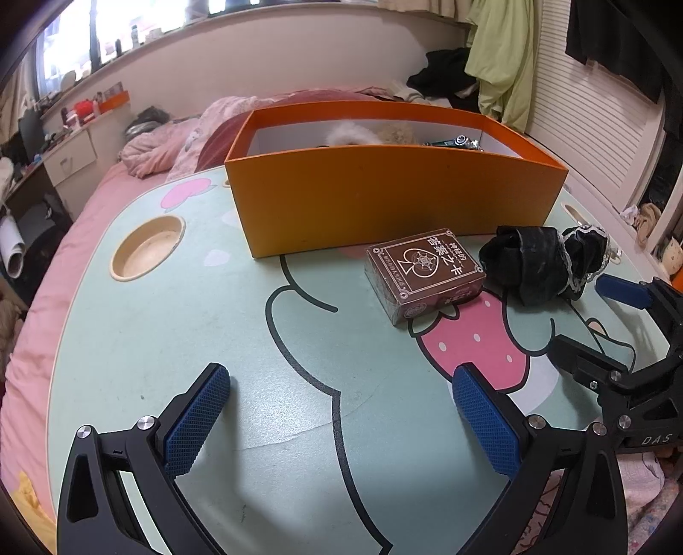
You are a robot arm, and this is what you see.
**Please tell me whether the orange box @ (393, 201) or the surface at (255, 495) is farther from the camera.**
the orange box @ (393, 201)

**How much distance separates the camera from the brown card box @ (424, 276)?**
roughly 12.6 cm

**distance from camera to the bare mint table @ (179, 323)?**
roughly 13.0 cm

